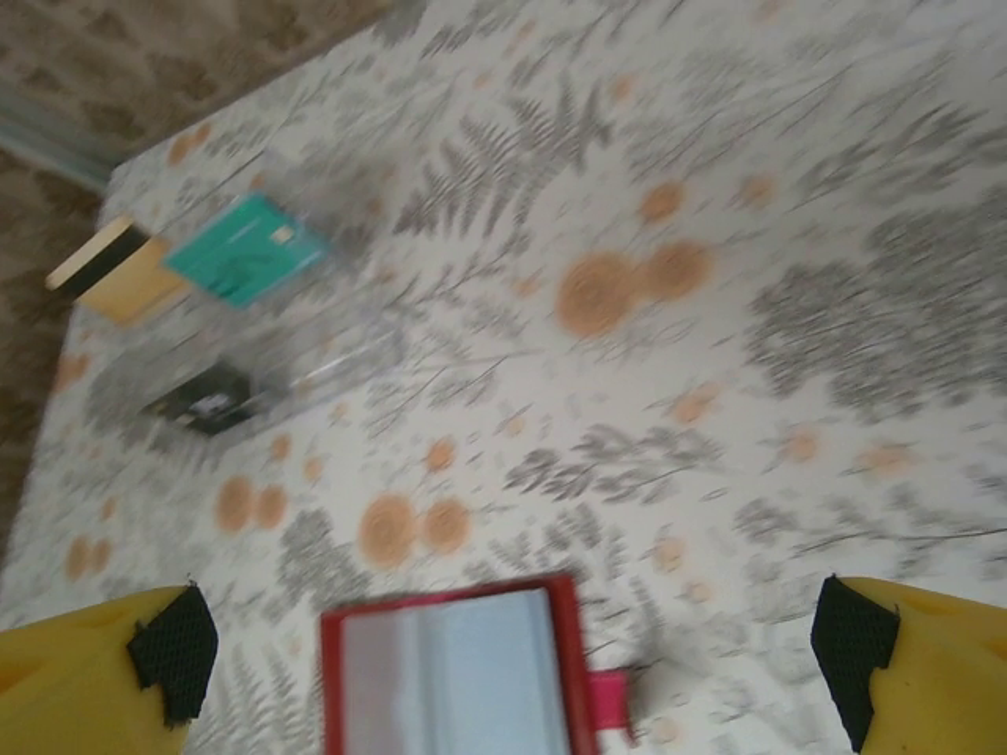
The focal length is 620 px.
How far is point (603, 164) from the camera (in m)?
0.330
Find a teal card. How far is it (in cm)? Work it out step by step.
Pixel: (254, 244)
Endpoints: (217, 217), (273, 287)
Size in the image = sqrt((273 - 217)^2 + (287 - 217)^2) = 90 px
True size: about 5.4 cm
Distance = focal length * true size / size in the image = 620 * 5.4 / 90 = 37.2 cm
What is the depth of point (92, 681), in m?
0.068
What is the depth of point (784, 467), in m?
0.242
